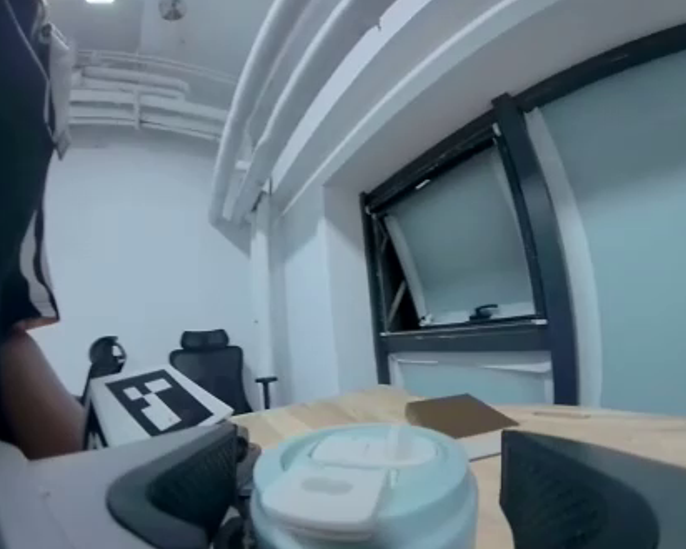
the point at (570,183) depth ... 26.5in.
the point at (285,421) depth estimate ... 23.7in.
the point at (245,247) camera depth ... 87.2in.
the point at (287,118) depth beyond the point at (548,315) ... 20.4in.
distance from camera to the point at (513,187) ... 30.6in.
camera depth of the point at (288,303) ... 72.5in.
the point at (287,118) to the point at (513,187) straight line ... 41.0in.
